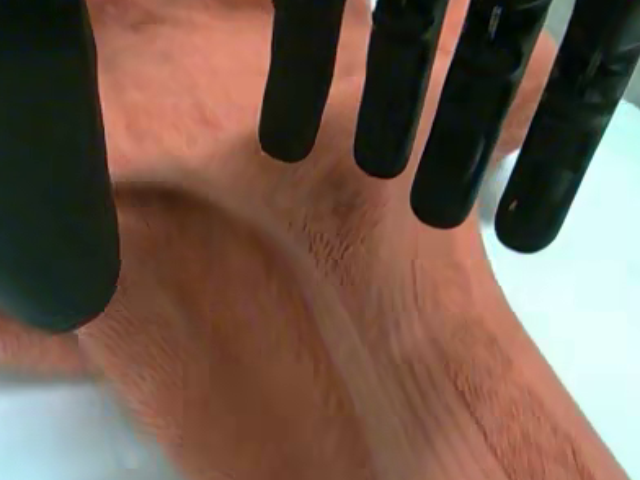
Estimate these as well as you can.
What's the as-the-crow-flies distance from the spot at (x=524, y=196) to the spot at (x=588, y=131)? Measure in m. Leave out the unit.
0.018

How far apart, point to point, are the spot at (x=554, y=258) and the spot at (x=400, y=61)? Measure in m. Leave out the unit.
0.191

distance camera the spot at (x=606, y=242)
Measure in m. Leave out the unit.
0.345

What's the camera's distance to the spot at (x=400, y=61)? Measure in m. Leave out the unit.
0.147

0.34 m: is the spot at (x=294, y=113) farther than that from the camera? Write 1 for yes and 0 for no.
0

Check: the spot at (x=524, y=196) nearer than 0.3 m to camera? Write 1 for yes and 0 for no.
1

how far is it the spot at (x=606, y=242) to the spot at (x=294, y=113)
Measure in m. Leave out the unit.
0.245

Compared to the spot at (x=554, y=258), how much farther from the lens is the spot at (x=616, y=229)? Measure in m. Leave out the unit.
0.056

